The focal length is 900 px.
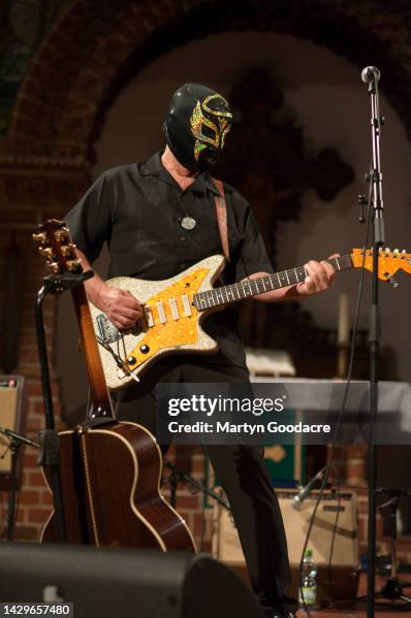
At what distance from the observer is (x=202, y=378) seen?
293 centimetres

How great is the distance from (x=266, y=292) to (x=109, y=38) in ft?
13.0

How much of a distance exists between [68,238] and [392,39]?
4.49m

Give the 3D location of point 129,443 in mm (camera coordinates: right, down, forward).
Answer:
(-209, 370, 2483)

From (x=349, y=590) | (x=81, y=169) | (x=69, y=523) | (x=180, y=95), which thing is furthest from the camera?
(x=81, y=169)

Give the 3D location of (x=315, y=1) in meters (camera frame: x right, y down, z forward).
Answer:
(0.78, -2.17, 6.36)

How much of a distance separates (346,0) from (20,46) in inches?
93.5

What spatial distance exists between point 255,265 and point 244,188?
3.61 metres

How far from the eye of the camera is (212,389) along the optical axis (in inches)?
115

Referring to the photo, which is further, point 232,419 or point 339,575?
point 339,575

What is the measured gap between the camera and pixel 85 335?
2.64m

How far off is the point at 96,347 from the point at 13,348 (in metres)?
3.85

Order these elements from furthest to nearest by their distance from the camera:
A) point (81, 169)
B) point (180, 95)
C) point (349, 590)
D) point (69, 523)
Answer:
1. point (81, 169)
2. point (349, 590)
3. point (180, 95)
4. point (69, 523)

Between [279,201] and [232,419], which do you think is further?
[279,201]

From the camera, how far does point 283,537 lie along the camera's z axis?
9.31 ft

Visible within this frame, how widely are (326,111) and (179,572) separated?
569 cm

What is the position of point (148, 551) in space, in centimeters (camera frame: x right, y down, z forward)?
(-11, 45, 167)

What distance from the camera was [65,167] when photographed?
6284mm

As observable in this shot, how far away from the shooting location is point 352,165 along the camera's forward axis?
675 cm

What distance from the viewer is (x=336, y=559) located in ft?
14.2

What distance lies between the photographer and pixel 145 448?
2.55 m

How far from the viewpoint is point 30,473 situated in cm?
611
